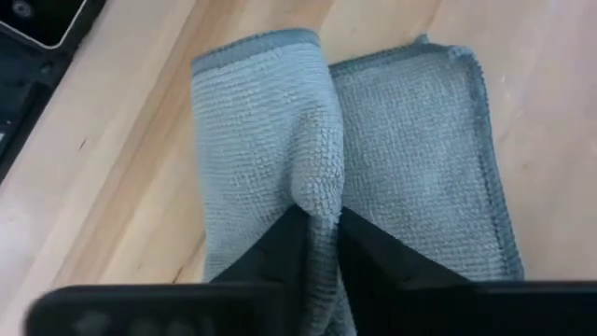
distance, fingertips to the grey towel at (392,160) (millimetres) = 33
